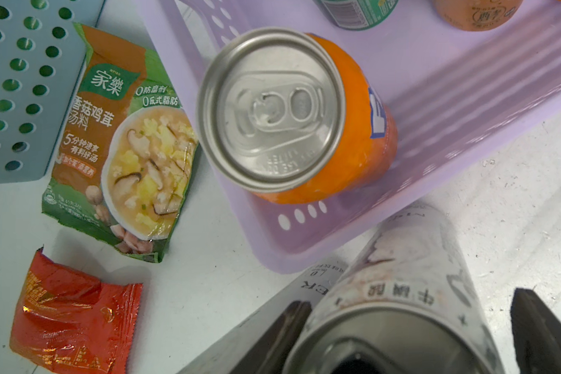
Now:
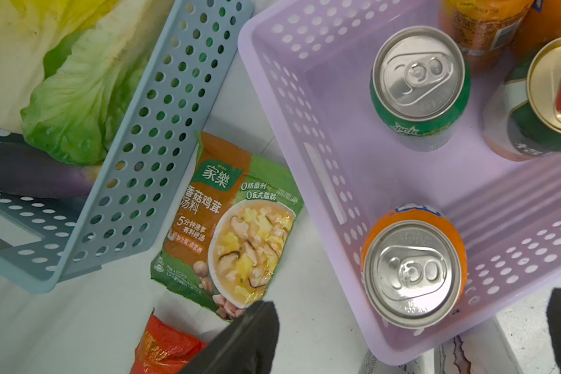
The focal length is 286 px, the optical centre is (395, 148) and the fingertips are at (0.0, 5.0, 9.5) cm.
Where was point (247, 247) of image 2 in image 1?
[150, 168]
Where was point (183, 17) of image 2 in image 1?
out of view
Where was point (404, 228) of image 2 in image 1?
[258, 50]
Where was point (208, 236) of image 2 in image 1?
[102, 155]
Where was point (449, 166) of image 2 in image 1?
[393, 49]
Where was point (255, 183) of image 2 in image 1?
[153, 86]
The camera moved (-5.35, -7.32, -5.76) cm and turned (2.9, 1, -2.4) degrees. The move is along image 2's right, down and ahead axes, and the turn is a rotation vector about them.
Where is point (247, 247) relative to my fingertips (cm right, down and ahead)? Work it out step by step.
Same point in image 1: (150, 168)
Lens distortion: small
With the camera's turn undone = (150, 168) rotated by (-2.9, -1, 2.4) degrees = (139, 172)
Shift in x = 139 − 247 = -108 px
Pixels from centre = 139 − 395 = -256 px
Depth = (focal length × move right − pixels from centre × move ahead) / shift = (286 × (-5.35) − (-256) × (-5.76)) / (-108) = (-1530.1 − 1474.56) / (-108) = -3004.66 / (-108) = 27.8 cm
Right of the camera ≈ -14.5 cm
Down from the camera ≈ 9.1 cm
From the fingertips = (right, down, depth) − fingertips = (-14.5, 9.1, 27.8) − (0.0, 5.0, 9.5) = (-14.5, 4.1, 18.3) cm
Would closing now pinch that exact spot? no
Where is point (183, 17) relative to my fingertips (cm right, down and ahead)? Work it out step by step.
Same point in image 1: out of view, so can't triangulate
Depth by eye ≈ 23.4 cm
Right of the camera ≈ -17.5 cm
Down from the camera ≈ -10.1 cm
From the fingertips = (right, down, depth) − fingertips = (-17.5, -10.1, 23.4) − (0.0, 5.0, 9.5) = (-17.5, -15.1, 13.9) cm
Would closing now pinch that exact spot? no
